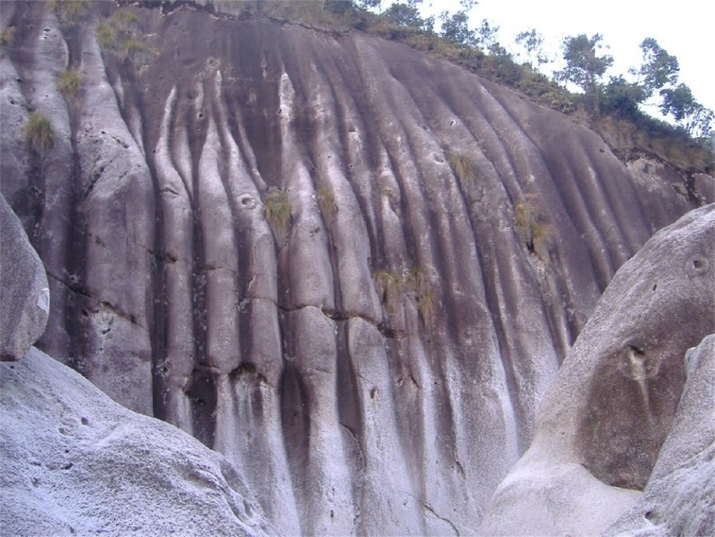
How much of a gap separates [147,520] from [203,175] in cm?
1375

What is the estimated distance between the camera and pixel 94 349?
15.3 metres

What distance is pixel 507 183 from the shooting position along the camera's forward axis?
20781 mm

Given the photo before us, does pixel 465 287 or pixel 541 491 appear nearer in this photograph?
pixel 541 491

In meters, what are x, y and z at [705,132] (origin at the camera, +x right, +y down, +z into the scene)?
(8.78, -3.42, 23.38)

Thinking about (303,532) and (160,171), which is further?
(160,171)

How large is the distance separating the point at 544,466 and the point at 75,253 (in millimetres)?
10097

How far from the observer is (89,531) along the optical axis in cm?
541

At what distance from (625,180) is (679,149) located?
2.25 m

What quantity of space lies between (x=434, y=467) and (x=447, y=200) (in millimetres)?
6408

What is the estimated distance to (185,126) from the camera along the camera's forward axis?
2027cm

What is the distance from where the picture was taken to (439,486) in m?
15.7

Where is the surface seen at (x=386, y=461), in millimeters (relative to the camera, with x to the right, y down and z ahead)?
(485, 3241, 15586)

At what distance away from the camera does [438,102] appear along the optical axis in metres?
22.9

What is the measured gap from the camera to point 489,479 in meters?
15.8

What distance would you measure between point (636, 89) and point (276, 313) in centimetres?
1196

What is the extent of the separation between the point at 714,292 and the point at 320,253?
9393mm

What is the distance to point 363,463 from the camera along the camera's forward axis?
50.8 feet

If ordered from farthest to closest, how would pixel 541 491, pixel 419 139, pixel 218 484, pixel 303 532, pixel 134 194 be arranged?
pixel 419 139 → pixel 134 194 → pixel 303 532 → pixel 541 491 → pixel 218 484

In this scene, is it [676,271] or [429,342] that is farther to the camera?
[429,342]

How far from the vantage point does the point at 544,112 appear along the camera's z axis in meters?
23.1

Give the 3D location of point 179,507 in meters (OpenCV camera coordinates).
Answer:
(-1.13, 1.52, 5.90)

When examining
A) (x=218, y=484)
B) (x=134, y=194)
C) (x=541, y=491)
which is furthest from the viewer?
(x=134, y=194)
